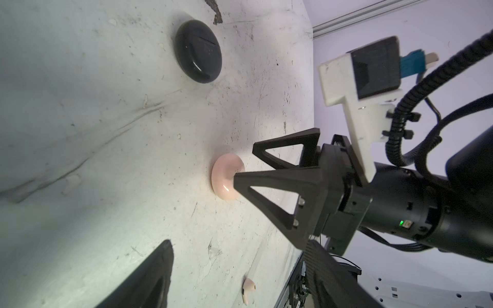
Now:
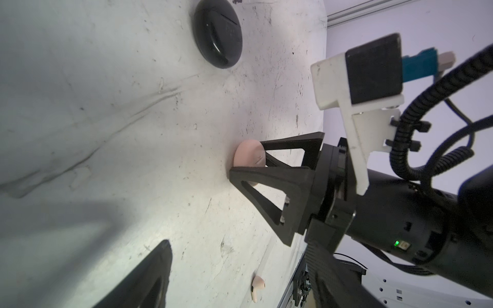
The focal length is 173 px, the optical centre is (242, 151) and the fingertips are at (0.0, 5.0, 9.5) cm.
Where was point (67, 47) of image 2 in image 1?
[60, 73]
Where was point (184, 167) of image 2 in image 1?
[169, 174]
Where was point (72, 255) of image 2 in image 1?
[64, 254]
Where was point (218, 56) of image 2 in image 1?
[198, 73]
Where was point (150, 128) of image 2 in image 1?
[136, 139]
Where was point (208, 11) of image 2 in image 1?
[187, 34]
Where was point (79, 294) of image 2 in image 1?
[69, 290]
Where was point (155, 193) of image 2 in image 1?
[141, 198]
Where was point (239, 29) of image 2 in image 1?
[217, 48]
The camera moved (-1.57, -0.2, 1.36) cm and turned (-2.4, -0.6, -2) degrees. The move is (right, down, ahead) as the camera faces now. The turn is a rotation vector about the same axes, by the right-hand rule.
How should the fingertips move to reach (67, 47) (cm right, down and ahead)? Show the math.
Same point in image 1: (60, 73)
Lens distortion: small
Without the rotation = (60, 73) rotated by (2.4, 0.6, 2) degrees = (63, 59)
Shift in y = 59 - 47 = 12 px
Pixels from centre = 59 - 151 = -92 px
Depth = (focal length * move down - pixels from centre * move ahead) / shift = (173 * (-0.2) - (-92) * 1.36) / 12 = (-34.6 - (-125.12)) / 12 = 90.52 / 12 = 7.5 cm
Right of the camera: about -7.6 cm
Down from the camera: about -4.3 cm
Offset = (right, down, depth) - fingertips = (-7.6, -4.3, 7.5) - (0.0, 5.0, 9.5) = (-7.6, -9.3, -2.0) cm
Between the fingers? no
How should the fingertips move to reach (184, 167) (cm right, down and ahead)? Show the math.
Same point in image 1: (169, 174)
Lens distortion: small
Without the rotation = (169, 174) rotated by (2.4, 0.6, 2) degrees = (171, 164)
Shift in x = 171 - 184 = -13 px
Pixels from centre = 171 - 242 = -71 px
Depth = (focal length * move right - pixels from centre * move ahead) / shift = (173 * (-1.57) - (-71) * 1.36) / (-13) = (-271.61 - (-96.56)) / (-13) = -175.05 / (-13) = 13.5 cm
Right of the camera: about -4.5 cm
Down from the camera: about 1.1 cm
Offset = (right, down, depth) - fingertips = (-4.5, 1.1, 13.5) - (0.0, 5.0, 9.5) = (-4.5, -3.9, 4.0) cm
Between the fingers? no
